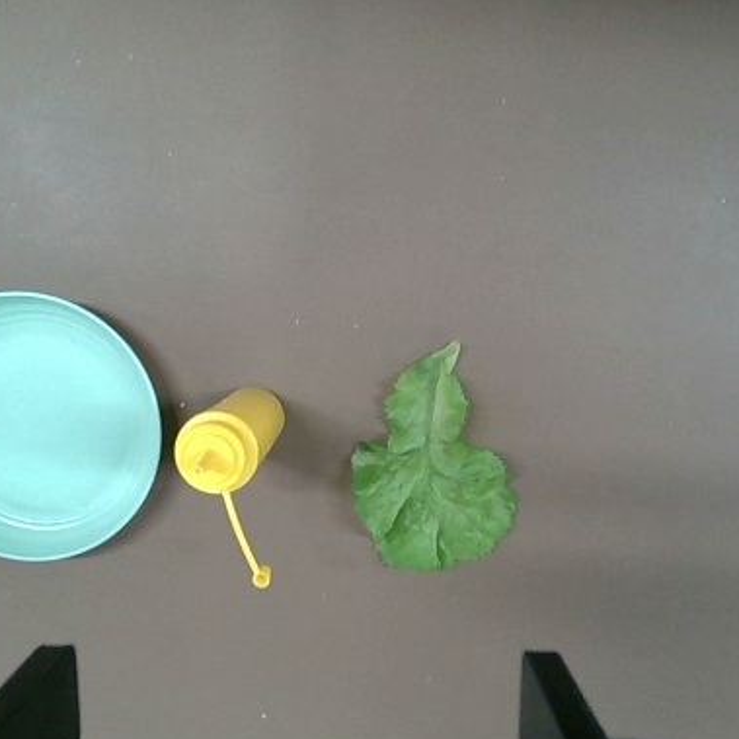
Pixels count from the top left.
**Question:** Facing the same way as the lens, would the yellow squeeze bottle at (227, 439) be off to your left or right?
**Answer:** Left.

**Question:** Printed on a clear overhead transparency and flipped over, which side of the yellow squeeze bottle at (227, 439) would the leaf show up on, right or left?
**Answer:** Left.

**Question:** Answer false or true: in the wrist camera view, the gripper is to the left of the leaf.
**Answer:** True.

